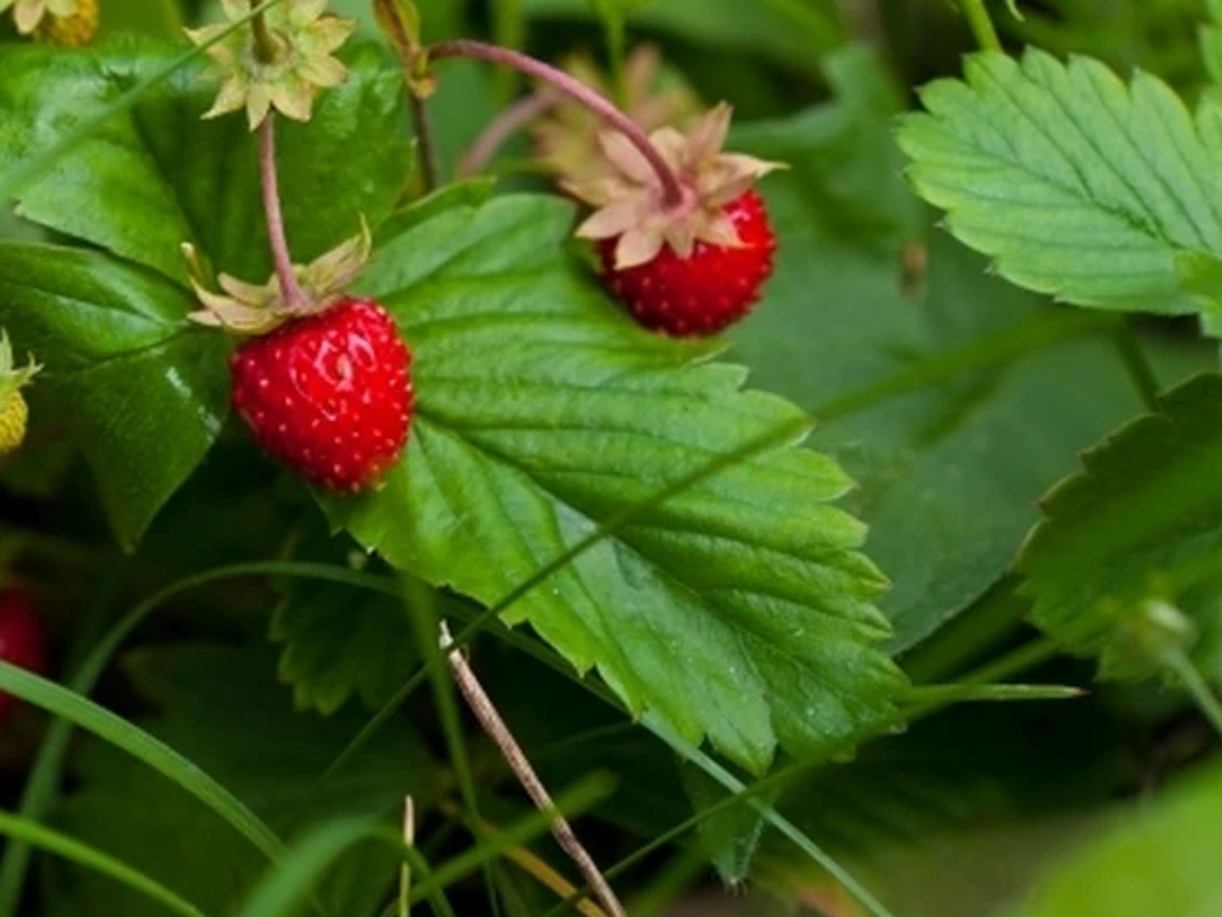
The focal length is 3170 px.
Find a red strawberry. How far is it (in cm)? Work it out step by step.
Position in the image: (328, 393)
Edges: (275, 331), (388, 466)
Size in the image = sqrt((388 - 275)^2 + (466 - 331)^2) = 176 px
Real size ≈ 1.2 cm
Depth = focal length * real size / size in the image = 3170 * 1.2 / 176 = 21.6 cm
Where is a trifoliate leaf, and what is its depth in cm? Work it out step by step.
Position in the image: (598, 450)
Edges: (377, 251), (868, 734)
Size in the image = sqrt((868 - 377)^2 + (734 - 251)^2) = 689 px
Real size ≈ 4.6 cm
Depth = focal length * real size / size in the image = 3170 * 4.6 / 689 = 21.2 cm
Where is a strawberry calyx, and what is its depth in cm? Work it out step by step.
Position in the image: (667, 196)
Edges: (578, 224), (778, 162)
Size in the image = sqrt((778 - 578)^2 + (224 - 162)^2) = 209 px
Real size ≈ 1.5 cm
Depth = focal length * real size / size in the image = 3170 * 1.5 / 209 = 22.8 cm
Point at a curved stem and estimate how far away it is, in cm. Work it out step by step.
Position in the image: (570, 91)
Edges: (454, 38), (687, 187)
Size in the image = sqrt((687 - 454)^2 + (187 - 38)^2) = 277 px
Real size ≈ 1.9 cm
Depth = focal length * real size / size in the image = 3170 * 1.9 / 277 = 21.7 cm
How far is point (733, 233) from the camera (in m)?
0.22
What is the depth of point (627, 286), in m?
0.22
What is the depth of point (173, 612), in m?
0.26
